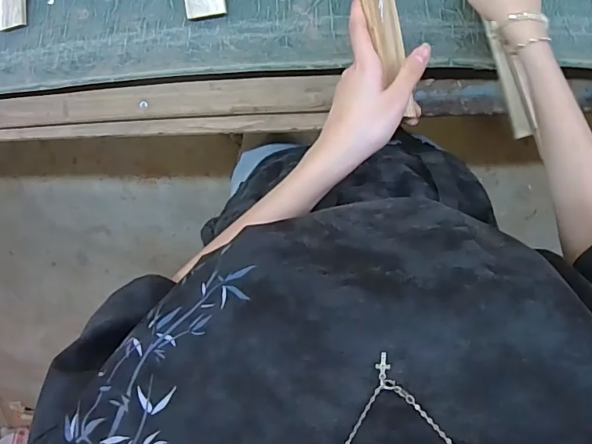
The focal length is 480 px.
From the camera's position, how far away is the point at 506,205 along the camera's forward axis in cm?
129.3

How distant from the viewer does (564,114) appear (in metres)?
0.338

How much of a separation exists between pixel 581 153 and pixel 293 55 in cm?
29.8

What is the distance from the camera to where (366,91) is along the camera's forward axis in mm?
349

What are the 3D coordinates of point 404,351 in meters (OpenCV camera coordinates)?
(0.043, 0.053, 0.188)

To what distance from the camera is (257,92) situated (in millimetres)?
508

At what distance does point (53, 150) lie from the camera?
136.1 centimetres

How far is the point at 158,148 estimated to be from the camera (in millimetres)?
1341

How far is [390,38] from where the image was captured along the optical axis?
383 mm

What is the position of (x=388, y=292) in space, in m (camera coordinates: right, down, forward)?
(0.040, 0.031, 0.207)

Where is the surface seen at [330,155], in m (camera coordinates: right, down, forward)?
(0.025, -0.048, 0.347)

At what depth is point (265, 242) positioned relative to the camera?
0.793 ft

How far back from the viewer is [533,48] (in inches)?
13.52
